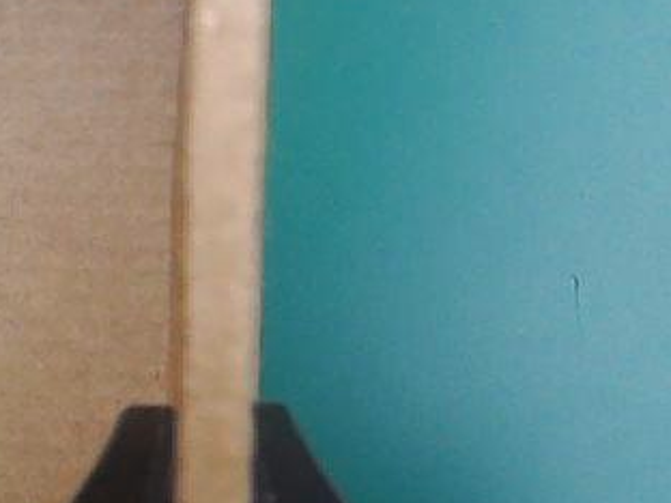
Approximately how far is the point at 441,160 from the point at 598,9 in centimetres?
8.8

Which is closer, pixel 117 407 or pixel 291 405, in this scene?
pixel 117 407

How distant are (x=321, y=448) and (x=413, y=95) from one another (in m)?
0.148

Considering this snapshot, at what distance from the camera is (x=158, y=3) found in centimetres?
16.9

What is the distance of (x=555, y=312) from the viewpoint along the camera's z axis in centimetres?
39.6

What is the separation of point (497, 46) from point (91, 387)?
309 mm

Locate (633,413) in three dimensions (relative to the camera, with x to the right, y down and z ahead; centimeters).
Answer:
(9.8, 5.4, 37.8)

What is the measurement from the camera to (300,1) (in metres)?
0.469

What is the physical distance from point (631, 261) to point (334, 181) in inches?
4.51

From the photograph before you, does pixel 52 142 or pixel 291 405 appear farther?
pixel 291 405

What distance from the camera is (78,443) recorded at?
0.171 meters

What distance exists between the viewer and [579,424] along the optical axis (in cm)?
38.0

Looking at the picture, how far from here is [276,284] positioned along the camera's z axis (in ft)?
1.383

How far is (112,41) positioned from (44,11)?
0.040 ft

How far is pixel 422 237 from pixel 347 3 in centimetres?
11.6

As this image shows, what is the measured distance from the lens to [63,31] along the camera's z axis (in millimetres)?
168

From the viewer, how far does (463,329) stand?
0.400 m

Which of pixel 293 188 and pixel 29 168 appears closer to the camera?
pixel 29 168

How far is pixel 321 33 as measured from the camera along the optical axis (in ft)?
1.512

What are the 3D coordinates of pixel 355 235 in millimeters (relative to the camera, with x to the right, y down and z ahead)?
(8, -6, 423)

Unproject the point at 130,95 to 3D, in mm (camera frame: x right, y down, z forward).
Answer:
(-33, -25, 169)
